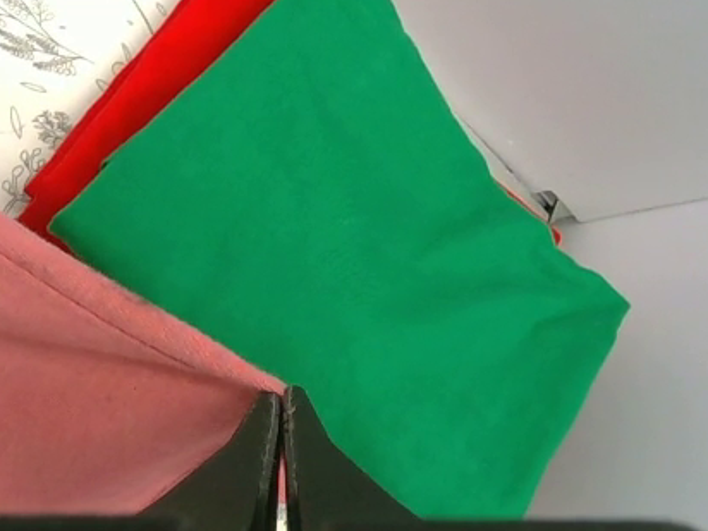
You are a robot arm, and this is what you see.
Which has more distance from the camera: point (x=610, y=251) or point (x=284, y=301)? Point (x=610, y=251)
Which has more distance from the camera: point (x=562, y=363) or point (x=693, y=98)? Point (x=693, y=98)
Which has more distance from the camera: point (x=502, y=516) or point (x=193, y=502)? Point (x=502, y=516)
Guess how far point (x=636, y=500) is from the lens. 38.0 cm
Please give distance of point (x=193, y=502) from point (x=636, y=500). 36.2 cm
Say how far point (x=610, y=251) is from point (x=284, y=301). 32.3 cm
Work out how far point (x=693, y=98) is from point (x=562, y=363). 18.2 cm
